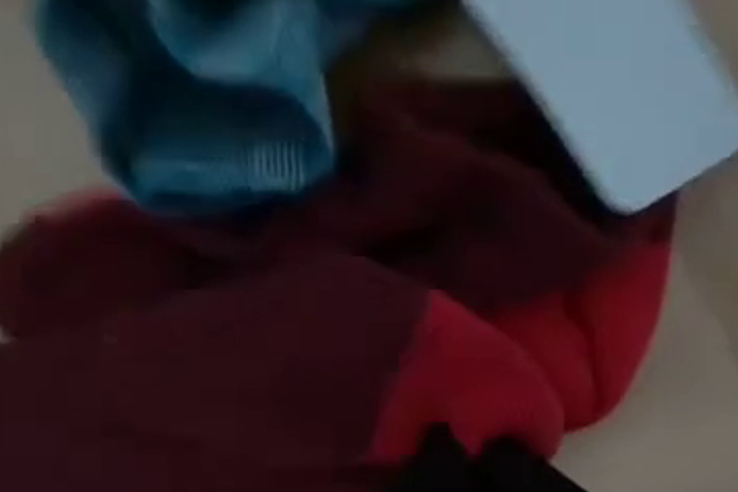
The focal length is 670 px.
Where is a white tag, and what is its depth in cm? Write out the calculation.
Pixel: (606, 73)
Edge pixels: (540, 107), (687, 2)
Apparent size = sqrt((687 - 540)^2 + (107 - 2)^2) = 181 px
Actual size: about 3.4 cm
Distance from the camera = focal length * actual size / apparent size = 670 * 3.4 / 181 = 12.6 cm
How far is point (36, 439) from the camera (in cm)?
12.7
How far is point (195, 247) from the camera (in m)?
0.128
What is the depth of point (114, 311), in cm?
13.8
